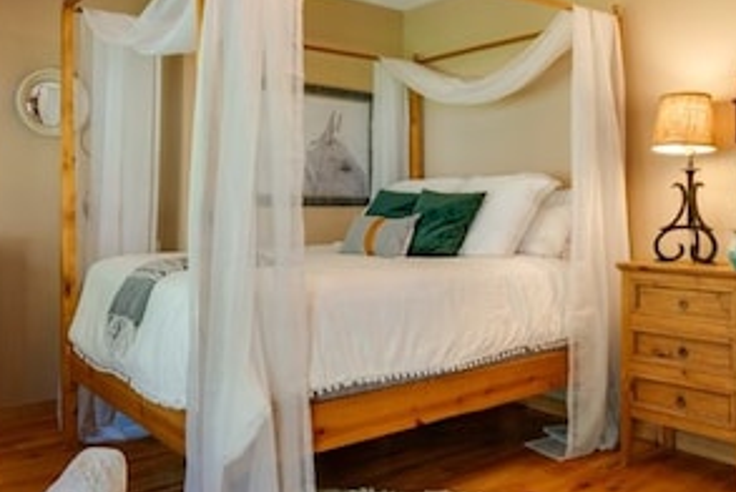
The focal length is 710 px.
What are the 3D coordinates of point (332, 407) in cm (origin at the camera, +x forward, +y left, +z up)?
(248, 11, -55)

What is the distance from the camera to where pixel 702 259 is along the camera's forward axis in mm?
3168

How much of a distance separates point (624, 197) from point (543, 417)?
128 centimetres

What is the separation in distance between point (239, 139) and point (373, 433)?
115 centimetres

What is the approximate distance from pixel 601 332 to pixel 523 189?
82 centimetres

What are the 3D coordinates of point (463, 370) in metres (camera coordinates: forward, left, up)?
(2.84, -0.39, -0.49)

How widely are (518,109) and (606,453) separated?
1932 mm

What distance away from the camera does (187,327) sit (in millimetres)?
2326

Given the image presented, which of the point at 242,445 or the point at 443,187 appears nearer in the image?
the point at 242,445

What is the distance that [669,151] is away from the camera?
3.07 metres

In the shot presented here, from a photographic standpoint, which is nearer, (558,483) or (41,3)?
(558,483)

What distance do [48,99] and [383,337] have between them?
8.03ft

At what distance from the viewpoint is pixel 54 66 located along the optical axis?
3.88m

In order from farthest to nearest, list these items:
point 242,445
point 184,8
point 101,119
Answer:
point 101,119 > point 184,8 > point 242,445

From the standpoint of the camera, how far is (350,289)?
8.30 ft

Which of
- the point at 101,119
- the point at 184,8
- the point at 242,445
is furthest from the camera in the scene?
the point at 101,119

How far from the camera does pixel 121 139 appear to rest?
3.50m

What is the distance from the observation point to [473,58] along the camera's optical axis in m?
4.31

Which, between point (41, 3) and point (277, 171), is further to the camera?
point (41, 3)

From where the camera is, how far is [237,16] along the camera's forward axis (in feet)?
7.11

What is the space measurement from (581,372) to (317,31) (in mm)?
2665

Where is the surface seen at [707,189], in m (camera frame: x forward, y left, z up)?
(3.22, -1.58, 0.27)

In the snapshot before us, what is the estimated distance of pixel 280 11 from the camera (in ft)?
7.41
